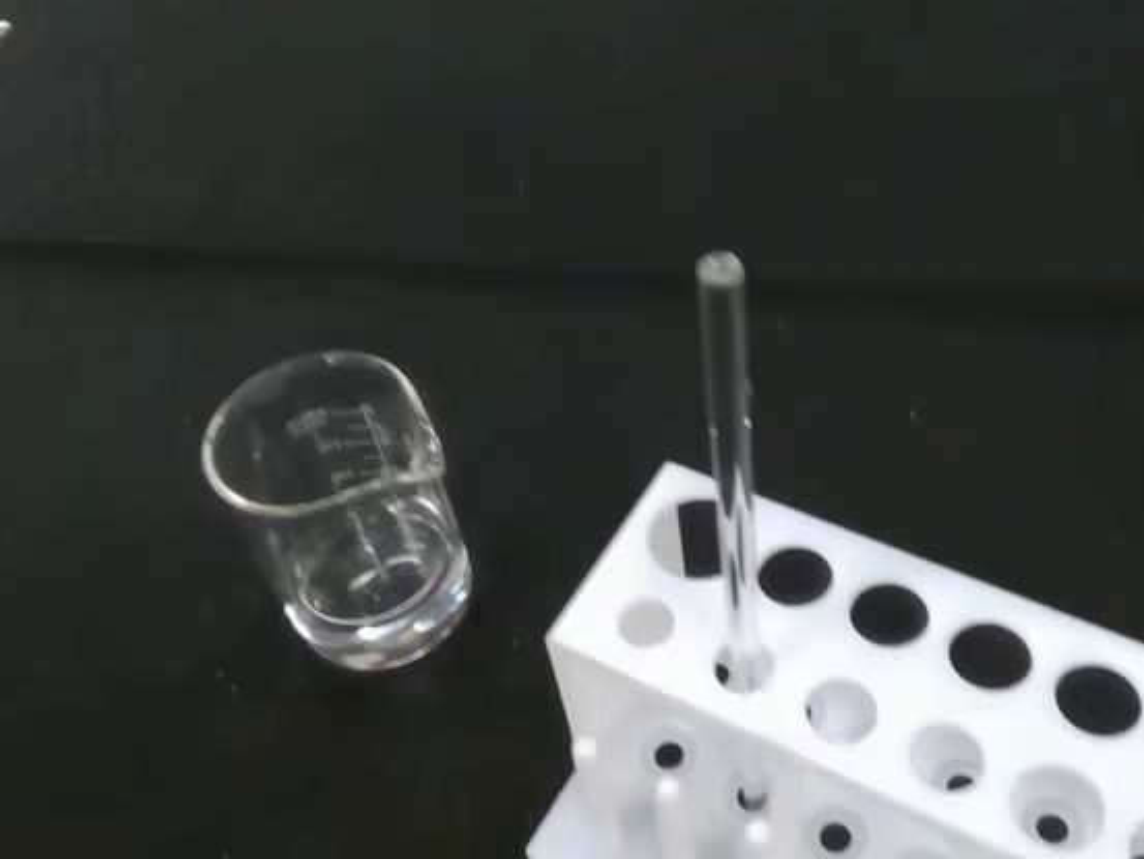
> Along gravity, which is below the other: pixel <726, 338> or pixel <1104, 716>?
Pixel <1104, 716>.
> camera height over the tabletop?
Approximately 392 mm.
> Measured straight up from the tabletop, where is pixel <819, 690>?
Approximately 84 mm.
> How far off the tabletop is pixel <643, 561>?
Approximately 86 mm.
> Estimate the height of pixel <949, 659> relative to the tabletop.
Approximately 87 mm.
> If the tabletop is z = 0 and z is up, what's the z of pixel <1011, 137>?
Approximately 0 mm.
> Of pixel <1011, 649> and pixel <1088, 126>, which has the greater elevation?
Pixel <1011, 649>.
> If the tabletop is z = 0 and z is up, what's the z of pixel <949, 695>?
Approximately 87 mm.
